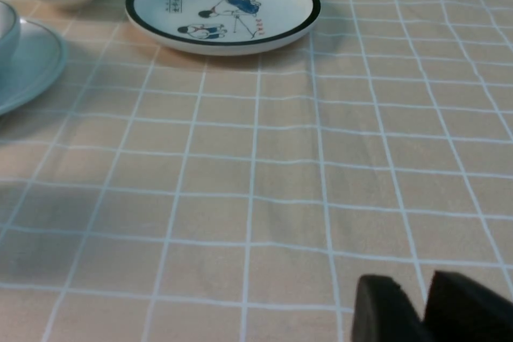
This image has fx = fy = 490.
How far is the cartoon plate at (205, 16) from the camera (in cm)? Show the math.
Actual size ≈ 17.6 cm
Opposite edges: (129, 18), (316, 18)
Apparent size = 316 − 129 = 187 px
Distance = focal length × actual size ÷ apparent size = 490 × 17.6 ÷ 187 = 46.1 cm
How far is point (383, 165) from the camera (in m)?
0.343
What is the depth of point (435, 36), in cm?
48.7
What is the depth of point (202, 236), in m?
0.292
